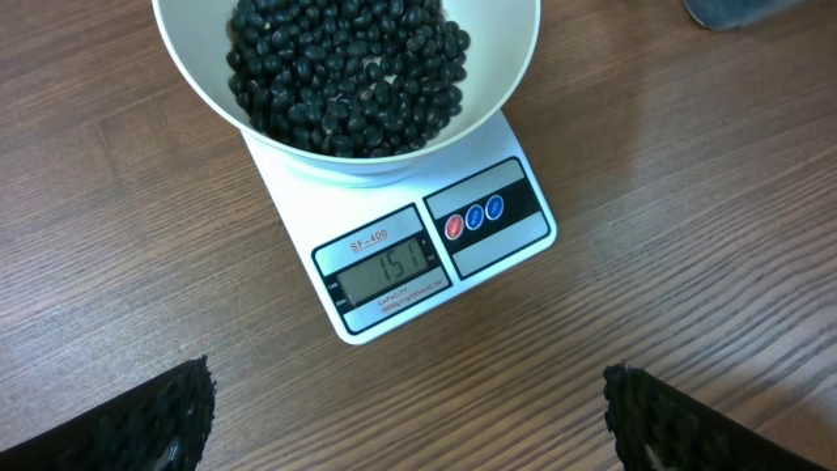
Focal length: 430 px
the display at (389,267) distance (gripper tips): 16.0 centimeters
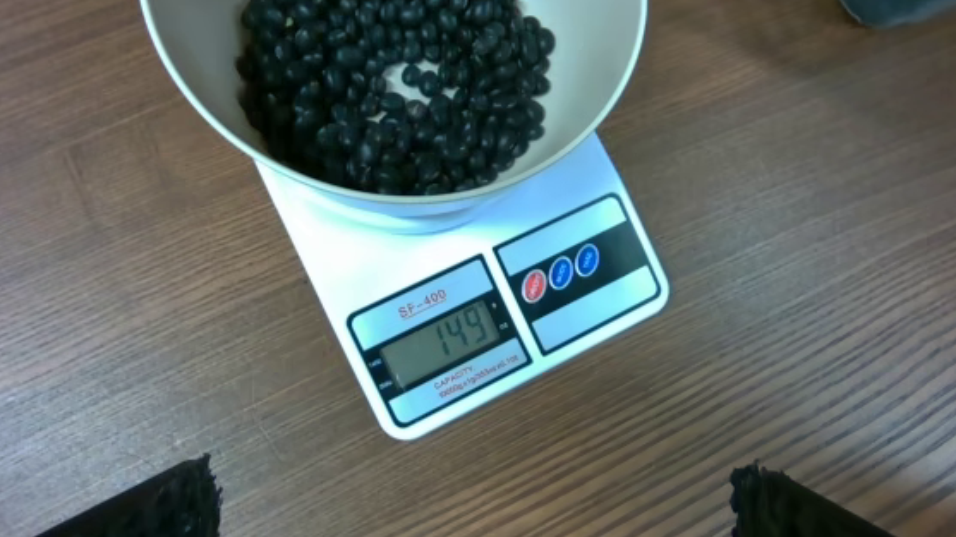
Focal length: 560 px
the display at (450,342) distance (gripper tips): 16.0 centimeters
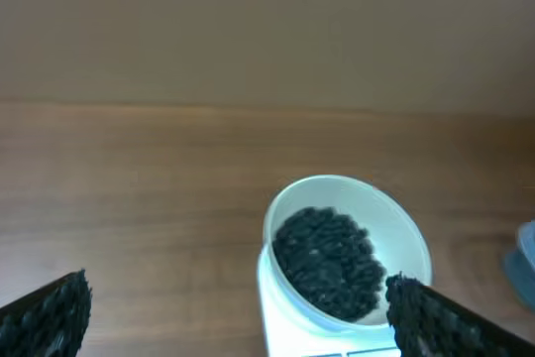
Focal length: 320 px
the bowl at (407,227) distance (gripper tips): 31.2 centimeters
